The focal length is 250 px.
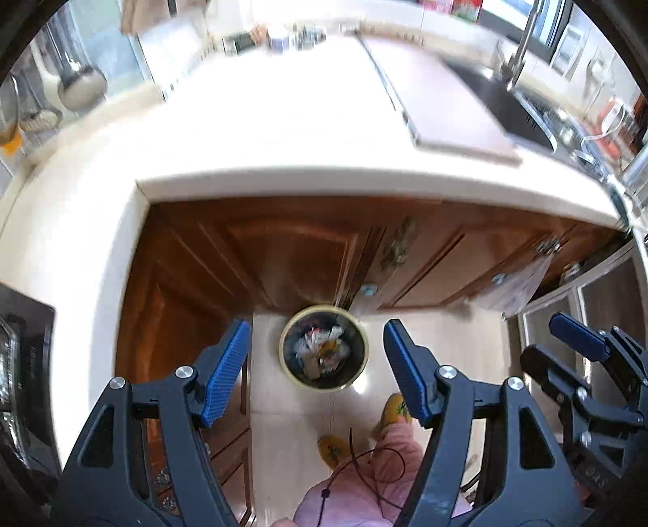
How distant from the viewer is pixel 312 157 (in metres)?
0.25

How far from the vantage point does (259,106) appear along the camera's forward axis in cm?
29.4

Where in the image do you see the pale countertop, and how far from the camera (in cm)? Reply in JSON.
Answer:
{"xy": [283, 121], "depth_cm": 27.4}

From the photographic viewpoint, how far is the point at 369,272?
50.3 cm

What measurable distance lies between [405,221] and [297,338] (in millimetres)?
661

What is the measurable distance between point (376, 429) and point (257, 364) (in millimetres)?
538

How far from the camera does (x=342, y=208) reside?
304mm

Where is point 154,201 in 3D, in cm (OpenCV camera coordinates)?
(-21.5, -7.4, 26.5)

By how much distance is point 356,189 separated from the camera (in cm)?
26.5

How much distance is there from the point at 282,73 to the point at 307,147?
0.22m

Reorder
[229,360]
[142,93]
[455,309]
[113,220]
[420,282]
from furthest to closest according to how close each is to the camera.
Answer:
[455,309] > [420,282] > [142,93] > [113,220] > [229,360]

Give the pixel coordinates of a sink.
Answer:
[510,109]

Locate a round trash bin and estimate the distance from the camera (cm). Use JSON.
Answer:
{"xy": [324, 347], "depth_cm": 85.7}

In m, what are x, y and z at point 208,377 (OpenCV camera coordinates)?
(-0.039, 0.042, 0.074)

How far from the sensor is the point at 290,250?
1.350ft

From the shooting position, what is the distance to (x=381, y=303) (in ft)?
2.56

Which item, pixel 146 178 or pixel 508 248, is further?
pixel 508 248

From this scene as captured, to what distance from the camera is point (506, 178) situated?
24.7 centimetres

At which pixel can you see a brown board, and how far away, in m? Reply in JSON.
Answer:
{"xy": [438, 106], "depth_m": 0.286}

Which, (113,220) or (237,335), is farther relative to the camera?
(113,220)

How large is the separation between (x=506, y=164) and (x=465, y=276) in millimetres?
373
